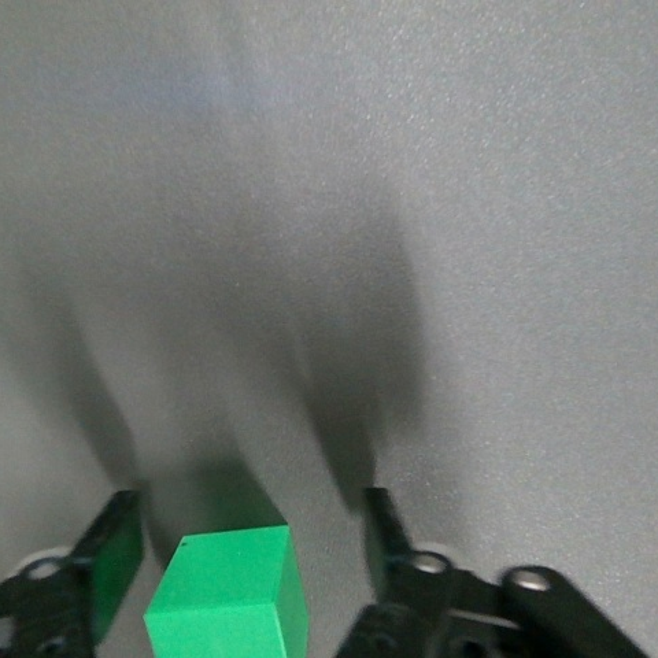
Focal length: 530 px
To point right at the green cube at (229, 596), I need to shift 4 millimetres to the left and 1 millimetre down.
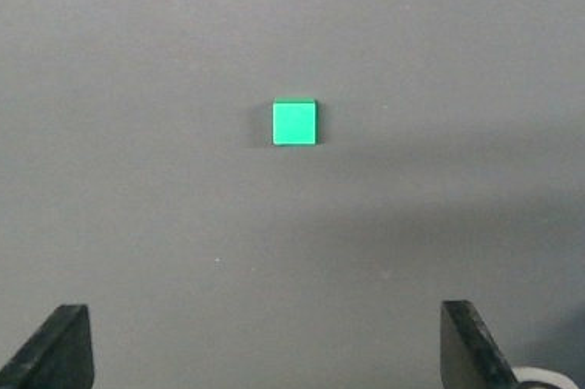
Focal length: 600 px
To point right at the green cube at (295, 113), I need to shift 1 millimetre to the right and 34 millimetres up.
